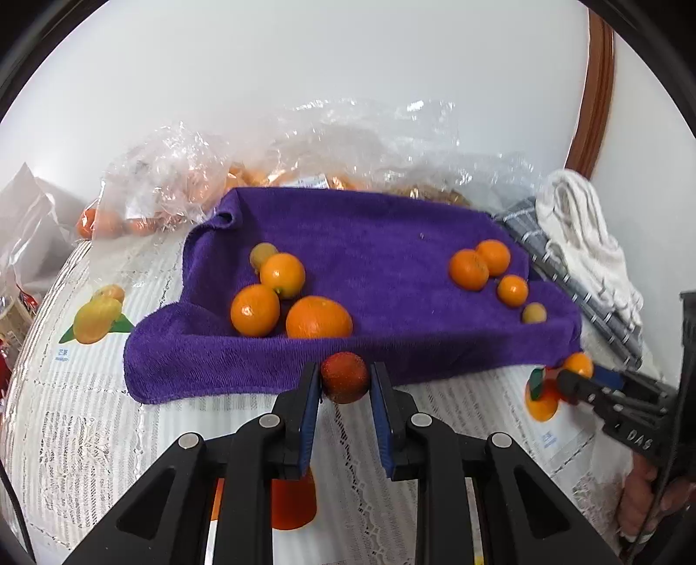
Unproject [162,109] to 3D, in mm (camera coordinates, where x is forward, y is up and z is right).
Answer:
(244, 281, -265)

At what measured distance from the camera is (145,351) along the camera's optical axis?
0.115m

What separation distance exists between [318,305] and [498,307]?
7.07 inches

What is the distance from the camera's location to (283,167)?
282 mm

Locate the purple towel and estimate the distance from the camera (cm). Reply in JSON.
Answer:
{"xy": [383, 261], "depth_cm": 25.0}

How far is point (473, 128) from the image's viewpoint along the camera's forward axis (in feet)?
1.198

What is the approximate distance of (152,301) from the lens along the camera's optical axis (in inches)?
7.00

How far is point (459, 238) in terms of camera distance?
31.1 cm

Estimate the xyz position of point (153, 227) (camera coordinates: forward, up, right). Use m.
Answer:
(0.231, 0.081, -0.210)

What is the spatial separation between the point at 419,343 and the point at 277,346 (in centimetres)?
7.7

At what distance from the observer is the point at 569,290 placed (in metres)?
0.274

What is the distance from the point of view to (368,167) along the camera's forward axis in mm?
311

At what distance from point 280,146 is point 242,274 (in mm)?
182

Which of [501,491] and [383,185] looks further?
[383,185]

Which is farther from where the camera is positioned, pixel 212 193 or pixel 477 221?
pixel 477 221

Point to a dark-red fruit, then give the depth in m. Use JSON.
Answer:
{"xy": [346, 377], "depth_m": 0.112}

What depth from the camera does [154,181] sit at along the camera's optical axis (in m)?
0.216

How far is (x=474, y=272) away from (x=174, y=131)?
0.362m

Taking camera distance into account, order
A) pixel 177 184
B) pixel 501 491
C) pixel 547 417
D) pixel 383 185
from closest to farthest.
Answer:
pixel 501 491
pixel 547 417
pixel 177 184
pixel 383 185
